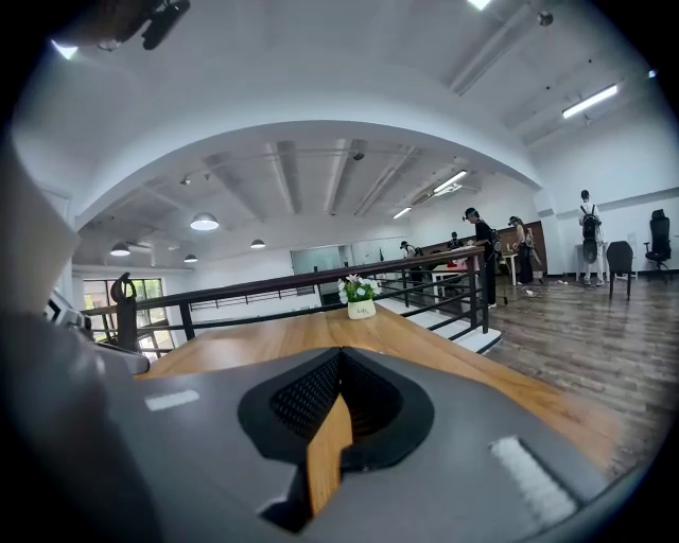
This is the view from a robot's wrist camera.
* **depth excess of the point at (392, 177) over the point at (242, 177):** 0.790 meters
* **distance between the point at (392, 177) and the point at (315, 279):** 4.565 meters
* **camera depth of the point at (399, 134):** 1.180 meters
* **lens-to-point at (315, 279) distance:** 0.976 meters
